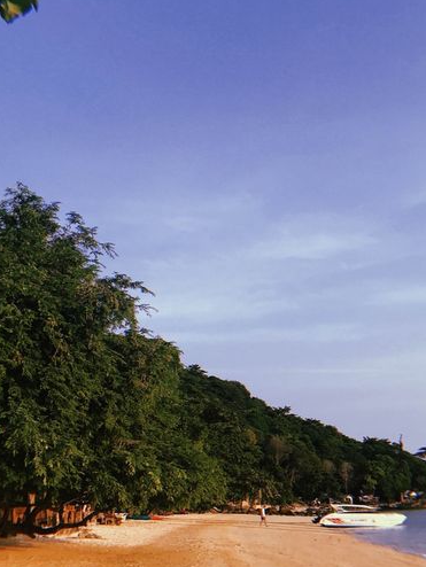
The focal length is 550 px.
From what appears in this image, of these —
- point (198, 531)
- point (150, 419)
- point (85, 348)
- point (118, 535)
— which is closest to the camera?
point (85, 348)

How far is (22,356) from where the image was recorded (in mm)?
14462

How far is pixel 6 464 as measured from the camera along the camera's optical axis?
556 inches

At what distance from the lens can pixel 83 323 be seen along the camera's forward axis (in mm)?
16805

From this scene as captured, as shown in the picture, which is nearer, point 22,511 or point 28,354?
point 28,354

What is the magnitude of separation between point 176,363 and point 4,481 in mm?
9417

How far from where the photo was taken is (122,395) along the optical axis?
60.9 feet

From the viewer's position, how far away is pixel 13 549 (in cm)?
1764

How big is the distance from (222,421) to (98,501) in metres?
58.0

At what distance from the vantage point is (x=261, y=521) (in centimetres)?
5264

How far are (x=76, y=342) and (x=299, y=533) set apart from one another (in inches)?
1155

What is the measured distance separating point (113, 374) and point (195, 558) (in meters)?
7.69

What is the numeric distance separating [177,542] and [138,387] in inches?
508

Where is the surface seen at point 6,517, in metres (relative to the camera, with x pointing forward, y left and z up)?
(20.36, 7.70, -8.74)

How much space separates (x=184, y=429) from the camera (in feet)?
140

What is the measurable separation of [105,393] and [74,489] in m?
3.75

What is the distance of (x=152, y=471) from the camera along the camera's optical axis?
59.7 feet

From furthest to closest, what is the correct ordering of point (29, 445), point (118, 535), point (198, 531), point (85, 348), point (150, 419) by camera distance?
point (198, 531) → point (118, 535) → point (150, 419) → point (85, 348) → point (29, 445)

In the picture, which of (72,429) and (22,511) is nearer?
(72,429)

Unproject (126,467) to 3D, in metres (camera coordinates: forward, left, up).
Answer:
(17.99, 2.84, -6.11)

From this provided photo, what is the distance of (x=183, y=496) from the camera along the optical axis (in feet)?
80.5

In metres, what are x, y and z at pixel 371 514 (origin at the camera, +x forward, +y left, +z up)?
(47.65, -14.06, -20.57)

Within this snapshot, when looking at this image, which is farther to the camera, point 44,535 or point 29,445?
point 44,535
